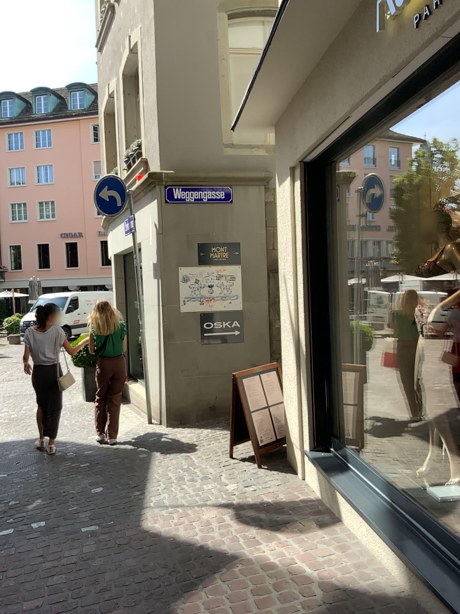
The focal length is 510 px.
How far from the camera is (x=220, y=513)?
3.52 metres

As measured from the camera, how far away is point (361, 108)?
8.93 feet

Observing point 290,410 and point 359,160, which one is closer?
point 359,160

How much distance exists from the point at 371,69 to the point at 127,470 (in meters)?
3.78

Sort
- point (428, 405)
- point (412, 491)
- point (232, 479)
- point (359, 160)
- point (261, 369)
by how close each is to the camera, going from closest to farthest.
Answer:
point (412, 491) → point (428, 405) → point (359, 160) → point (232, 479) → point (261, 369)

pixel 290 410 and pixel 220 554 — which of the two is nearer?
pixel 220 554

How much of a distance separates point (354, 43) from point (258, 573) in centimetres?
281

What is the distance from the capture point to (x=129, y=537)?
3.27m

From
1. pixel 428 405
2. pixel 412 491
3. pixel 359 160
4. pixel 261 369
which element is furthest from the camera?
pixel 261 369

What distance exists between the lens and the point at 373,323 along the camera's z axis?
394cm

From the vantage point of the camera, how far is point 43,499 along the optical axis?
4105 mm

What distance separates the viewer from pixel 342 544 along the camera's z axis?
2920 mm

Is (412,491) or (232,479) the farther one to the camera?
(232,479)

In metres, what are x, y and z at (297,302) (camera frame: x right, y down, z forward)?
(0.52, -0.02, 4.05)

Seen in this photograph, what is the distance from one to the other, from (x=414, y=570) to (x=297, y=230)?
2467 mm

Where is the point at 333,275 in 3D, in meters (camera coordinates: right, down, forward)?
(0.79, -0.23, 3.96)

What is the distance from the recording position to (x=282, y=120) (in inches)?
175

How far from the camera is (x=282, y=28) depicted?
283 cm

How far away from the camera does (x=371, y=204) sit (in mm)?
3896

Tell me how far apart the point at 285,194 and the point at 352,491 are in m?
2.34

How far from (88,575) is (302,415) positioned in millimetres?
1940

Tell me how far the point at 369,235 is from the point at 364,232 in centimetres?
4

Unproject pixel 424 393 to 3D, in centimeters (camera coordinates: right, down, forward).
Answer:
(125, 57, 332)
